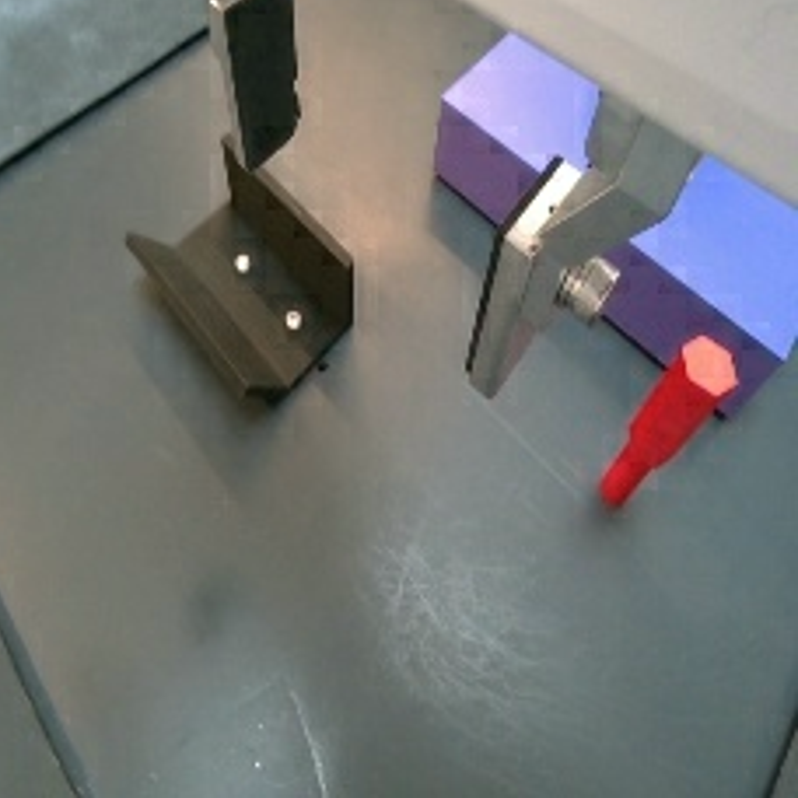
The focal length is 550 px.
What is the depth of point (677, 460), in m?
0.317
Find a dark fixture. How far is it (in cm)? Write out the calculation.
Location: (253, 295)
Endpoints: (198, 226), (324, 357)
Apparent span = sqrt((324 - 198)^2 + (357 - 226)^2) = 182 px
Real span ≈ 12.2 cm
Depth = focal length * real span / apparent span = 550 * 12.2 / 182 = 36.9 cm
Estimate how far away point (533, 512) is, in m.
0.304
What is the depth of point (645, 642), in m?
0.275
